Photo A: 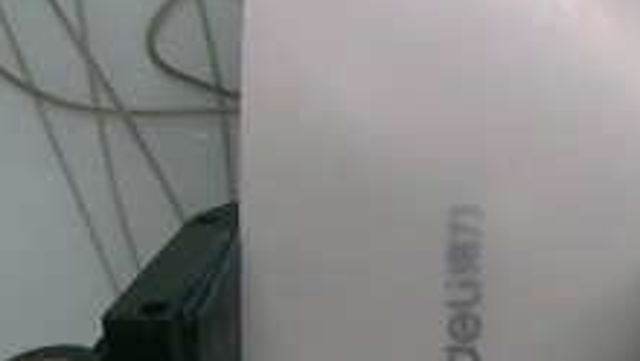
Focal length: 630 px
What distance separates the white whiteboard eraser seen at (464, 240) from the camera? 8.3 cm
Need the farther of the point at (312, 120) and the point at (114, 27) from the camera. the point at (114, 27)
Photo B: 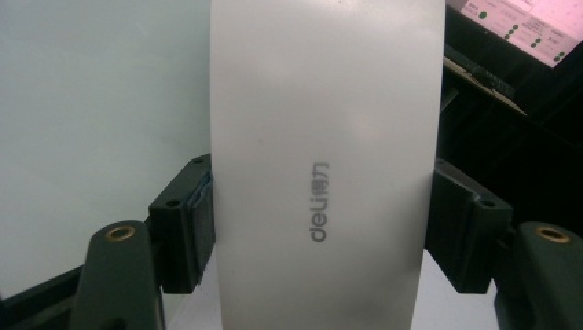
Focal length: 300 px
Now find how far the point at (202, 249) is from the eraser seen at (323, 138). 4.4 cm
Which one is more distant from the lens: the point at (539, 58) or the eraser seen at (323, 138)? the point at (539, 58)
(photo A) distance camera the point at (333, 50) 8.7 cm
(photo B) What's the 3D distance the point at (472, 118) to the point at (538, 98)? 31.7 cm
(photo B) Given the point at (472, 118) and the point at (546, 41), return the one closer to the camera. the point at (546, 41)
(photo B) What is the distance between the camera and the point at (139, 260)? 5.8 cm
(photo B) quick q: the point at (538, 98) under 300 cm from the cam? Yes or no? yes
